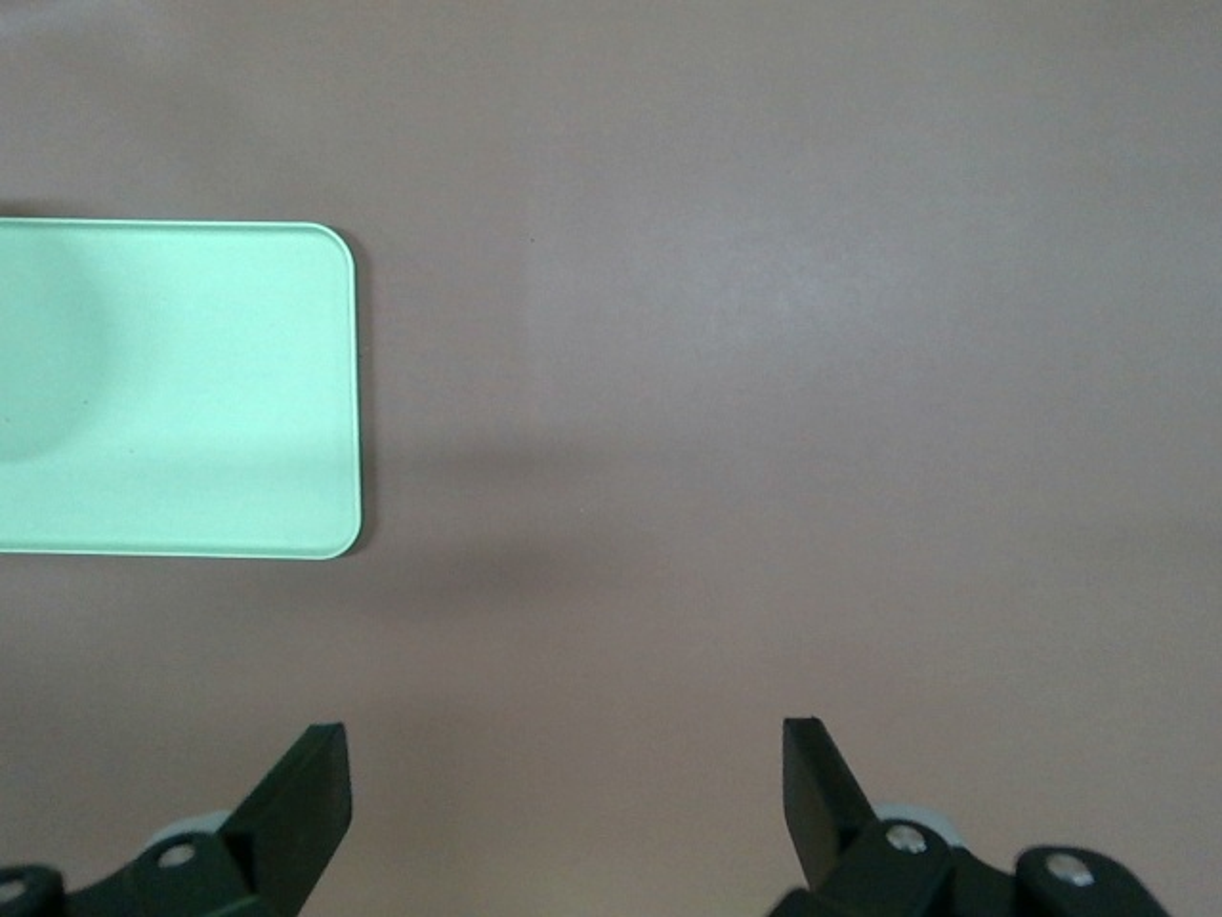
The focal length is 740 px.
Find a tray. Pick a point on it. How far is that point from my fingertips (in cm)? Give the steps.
Where the fingertips would meet: at (567, 730), depth ≈ 16.4 cm
Tray: at (180, 354), depth ≈ 58.4 cm
Forward = object depth - fingertip depth = 58.4 - 16.4 = 42.0 cm
Right of the fingertips ≈ -33.6 cm
Down from the fingertips ≈ -14.5 cm
Distance = √(forward² + right² + down²) = √(42.0² + (-33.6)² + (-14.5)²) = 55.7 cm
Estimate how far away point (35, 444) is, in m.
0.594
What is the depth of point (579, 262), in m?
0.573
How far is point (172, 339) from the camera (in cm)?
58.2
